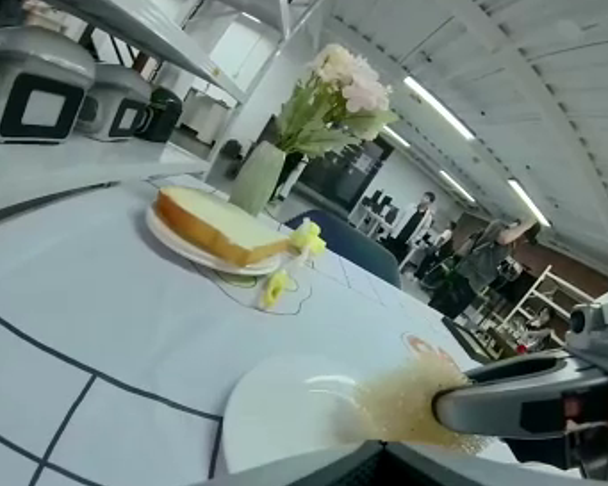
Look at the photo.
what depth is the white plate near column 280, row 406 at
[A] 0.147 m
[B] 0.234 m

A

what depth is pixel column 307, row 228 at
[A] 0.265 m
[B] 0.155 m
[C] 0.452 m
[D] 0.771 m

C

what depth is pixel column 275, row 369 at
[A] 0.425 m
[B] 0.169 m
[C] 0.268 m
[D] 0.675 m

B

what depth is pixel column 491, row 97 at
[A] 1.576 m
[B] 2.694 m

B

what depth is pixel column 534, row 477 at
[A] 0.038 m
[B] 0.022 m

A

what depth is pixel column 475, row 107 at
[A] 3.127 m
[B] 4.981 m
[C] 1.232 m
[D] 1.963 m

A

